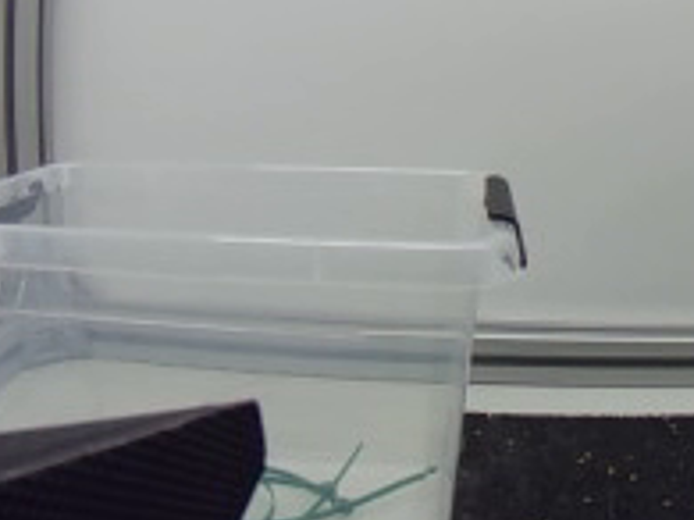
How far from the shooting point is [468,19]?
58.1 cm

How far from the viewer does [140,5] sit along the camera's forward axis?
2.030 feet

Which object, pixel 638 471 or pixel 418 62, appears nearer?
pixel 638 471

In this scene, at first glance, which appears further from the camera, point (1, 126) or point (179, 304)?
point (1, 126)

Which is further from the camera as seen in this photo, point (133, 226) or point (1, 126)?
point (1, 126)

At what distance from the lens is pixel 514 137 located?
599mm

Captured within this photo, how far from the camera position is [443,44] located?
0.589 metres

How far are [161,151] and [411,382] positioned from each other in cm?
39.7

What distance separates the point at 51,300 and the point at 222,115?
331mm

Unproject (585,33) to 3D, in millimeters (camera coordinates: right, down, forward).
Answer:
(176, -170, 569)

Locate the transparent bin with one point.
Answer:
[211,215]

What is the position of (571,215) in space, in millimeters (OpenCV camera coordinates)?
(173, -34, 607)

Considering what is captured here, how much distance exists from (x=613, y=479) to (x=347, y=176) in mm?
229

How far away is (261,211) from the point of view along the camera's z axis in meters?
0.473

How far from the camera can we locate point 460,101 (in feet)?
1.963

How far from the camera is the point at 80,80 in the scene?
64.4 cm

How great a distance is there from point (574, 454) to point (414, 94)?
295 mm

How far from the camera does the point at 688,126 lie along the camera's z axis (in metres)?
0.573
